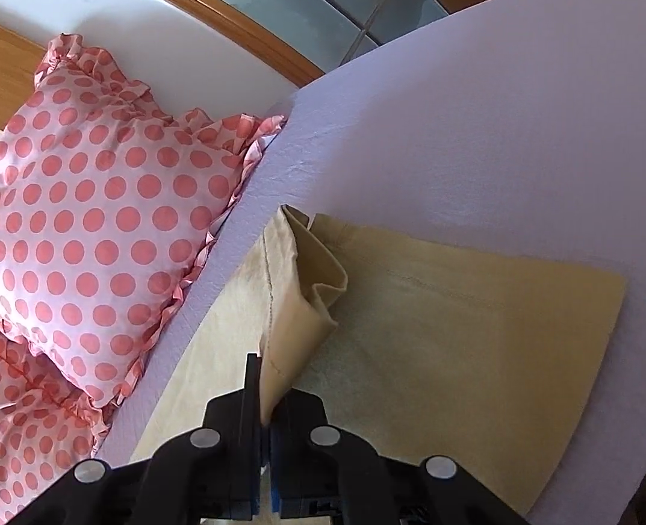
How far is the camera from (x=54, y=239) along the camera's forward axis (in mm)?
348

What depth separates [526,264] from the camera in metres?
0.110

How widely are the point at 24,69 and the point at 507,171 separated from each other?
26.97 inches

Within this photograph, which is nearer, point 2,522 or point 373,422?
point 373,422

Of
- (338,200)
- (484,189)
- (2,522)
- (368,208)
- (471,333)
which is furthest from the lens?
(2,522)

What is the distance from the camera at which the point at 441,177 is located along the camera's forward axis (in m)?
0.167

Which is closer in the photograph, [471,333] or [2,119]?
[471,333]

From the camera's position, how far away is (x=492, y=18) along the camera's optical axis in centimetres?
19.1

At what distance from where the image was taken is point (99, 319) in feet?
1.194

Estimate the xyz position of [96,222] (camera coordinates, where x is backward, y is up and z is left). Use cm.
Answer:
(-35.8, 4.7, 25.1)

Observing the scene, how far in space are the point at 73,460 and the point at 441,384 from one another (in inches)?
21.00

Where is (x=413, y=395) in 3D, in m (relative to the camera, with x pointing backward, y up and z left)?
(-0.119, -0.044, -0.032)

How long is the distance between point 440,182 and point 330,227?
72mm

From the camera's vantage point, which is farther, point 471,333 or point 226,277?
point 226,277

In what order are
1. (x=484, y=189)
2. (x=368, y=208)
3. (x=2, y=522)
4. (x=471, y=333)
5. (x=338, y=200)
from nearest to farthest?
(x=471, y=333) → (x=484, y=189) → (x=368, y=208) → (x=338, y=200) → (x=2, y=522)

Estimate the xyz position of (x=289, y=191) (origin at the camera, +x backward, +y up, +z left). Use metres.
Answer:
(-0.309, 0.060, 0.028)

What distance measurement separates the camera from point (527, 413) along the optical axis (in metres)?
0.085

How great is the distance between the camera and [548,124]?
126 millimetres

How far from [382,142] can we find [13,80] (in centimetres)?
61.0

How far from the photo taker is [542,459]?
75 millimetres

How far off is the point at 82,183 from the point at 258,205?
0.725 ft

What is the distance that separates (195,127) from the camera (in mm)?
479
